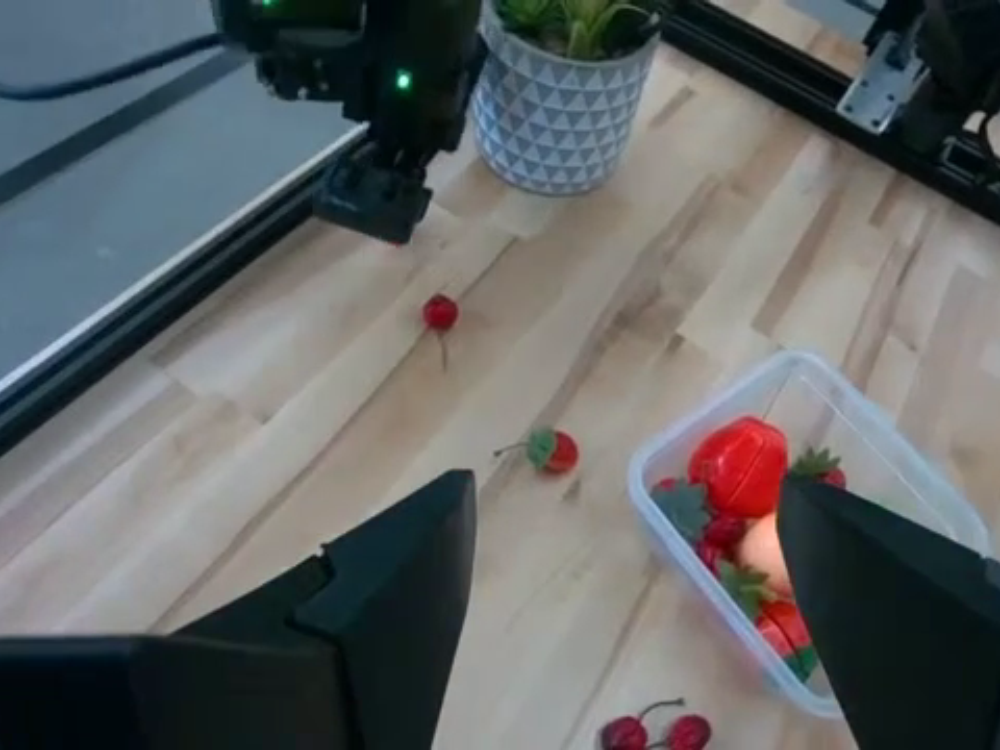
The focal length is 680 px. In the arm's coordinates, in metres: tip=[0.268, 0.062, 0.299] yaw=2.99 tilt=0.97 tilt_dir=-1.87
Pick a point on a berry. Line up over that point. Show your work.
Berry: pixel (551, 446)
Going straight down, the gripper lands at: (469, 737)
Gap right in the picture ≈ 0.036 m
Gap up in the picture ≈ 0.161 m
Picture right, in the arm's axes = (cos(yaw), sin(yaw)) = (cos(2.99), sin(2.99)) = (-0.989, 0.151)
Picture up, in the arm's axes = (-sin(yaw), cos(yaw)) = (-0.151, -0.989)
Move = gap right × picture right + gap up × picture up = 0.036 × (-0.989, 0.151) + 0.161 × (-0.151, -0.989) = (-0.060, -0.154) m
Target = tip + move = (0.268, 0.062) + (-0.060, -0.154) = (0.208, -0.092) m
Length of the move = √((-0.060)² + (-0.154)²) = 0.165 m
Lined up to begin with (within 0.02 m)? 0.165 ≥ 0.02, so no
